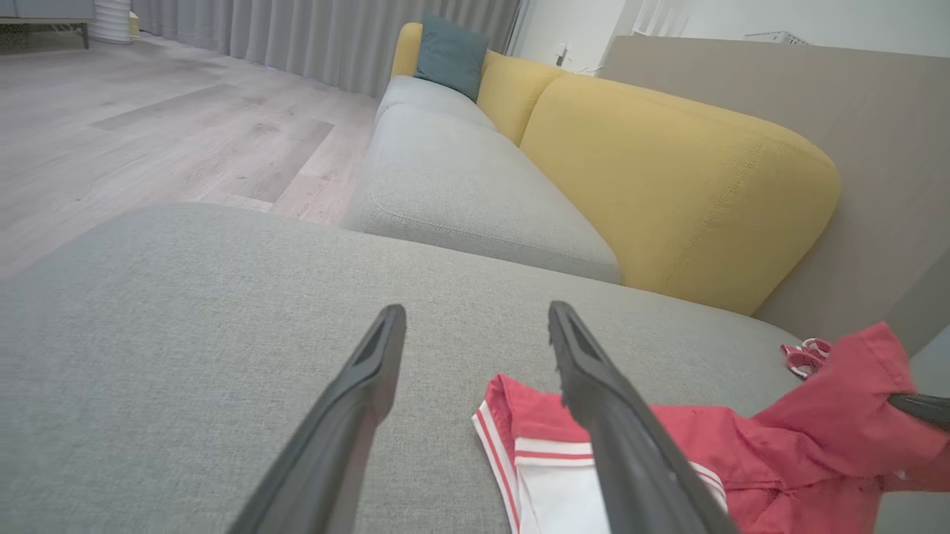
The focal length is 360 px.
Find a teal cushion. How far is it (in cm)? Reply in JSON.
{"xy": [453, 49], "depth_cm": 242.3}
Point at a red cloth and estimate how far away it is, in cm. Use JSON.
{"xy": [806, 460], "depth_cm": 24.8}
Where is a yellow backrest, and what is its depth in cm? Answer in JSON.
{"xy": [700, 186], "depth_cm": 67.9}
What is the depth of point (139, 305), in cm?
25.7
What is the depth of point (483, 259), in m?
0.499
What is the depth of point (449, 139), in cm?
106.0
